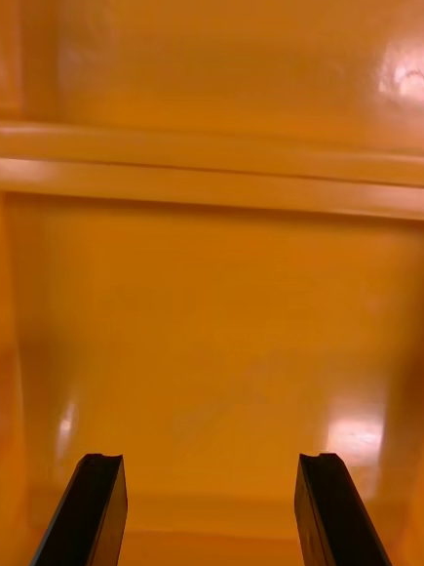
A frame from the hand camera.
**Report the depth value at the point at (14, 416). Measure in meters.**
0.269

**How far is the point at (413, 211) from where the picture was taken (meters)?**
0.179

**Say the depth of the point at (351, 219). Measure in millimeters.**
243

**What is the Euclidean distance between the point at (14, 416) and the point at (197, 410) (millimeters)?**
129

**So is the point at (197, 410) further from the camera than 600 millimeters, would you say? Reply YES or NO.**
NO

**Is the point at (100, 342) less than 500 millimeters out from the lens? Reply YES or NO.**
YES

